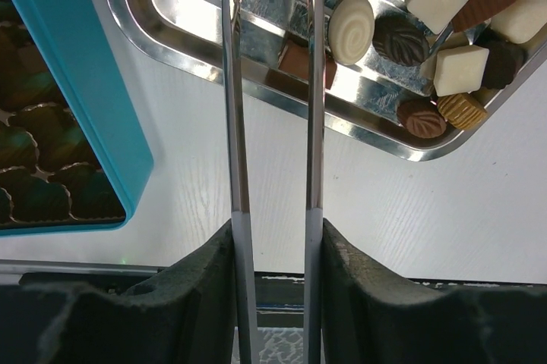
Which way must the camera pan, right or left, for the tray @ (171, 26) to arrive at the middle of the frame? left
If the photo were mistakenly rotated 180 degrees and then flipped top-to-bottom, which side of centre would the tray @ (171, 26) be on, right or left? right
